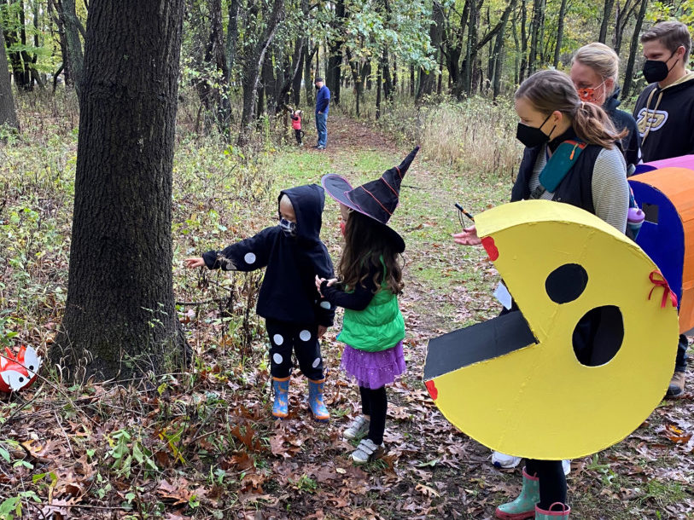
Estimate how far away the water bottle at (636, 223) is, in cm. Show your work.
Edges: (637, 206), (633, 239)
Actual size: about 17.5 cm
Size in pixels = sqrt((637 - 633)^2 + (239 - 206)^2) = 33 px
Focal length: about 530 px
Distance = focal length * actual size / size in pixels = 530 * 17.5 / 33 = 281.1 cm
